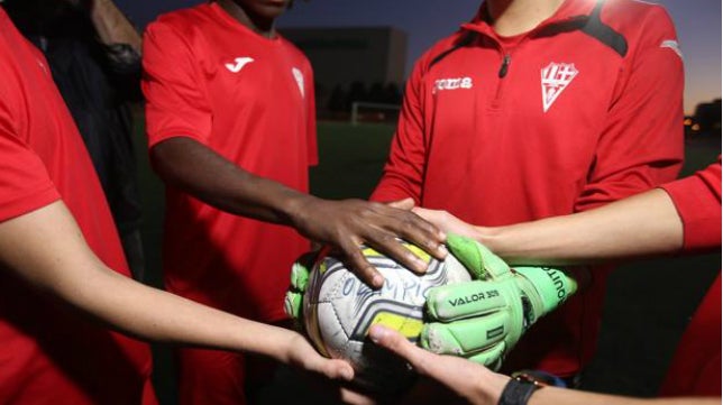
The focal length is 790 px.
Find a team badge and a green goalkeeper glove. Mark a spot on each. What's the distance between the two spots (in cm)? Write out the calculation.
Team badge: at (556, 81), depth ≈ 122.3 cm
Green goalkeeper glove: at (490, 304), depth ≈ 99.4 cm
Difference across the image ≈ 34.4 cm
Depth difference = 122.3 − 99.4 = 22.9 cm
Distance = √(difference across the image² + depth difference²) = √(34.4² + 22.9²) = 41.3 cm
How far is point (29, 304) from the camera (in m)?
1.013
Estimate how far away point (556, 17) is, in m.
1.240
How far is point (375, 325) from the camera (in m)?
0.978
